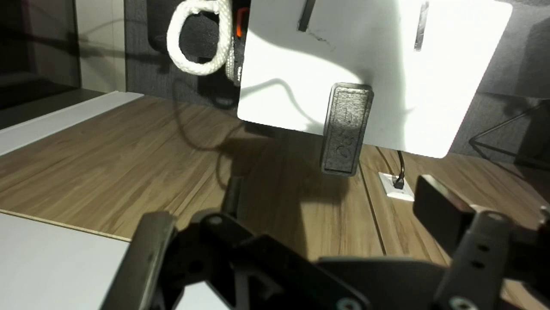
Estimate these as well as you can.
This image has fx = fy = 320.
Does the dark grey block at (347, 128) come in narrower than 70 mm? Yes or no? yes
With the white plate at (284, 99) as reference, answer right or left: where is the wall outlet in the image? right
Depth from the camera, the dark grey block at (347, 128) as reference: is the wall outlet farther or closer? farther
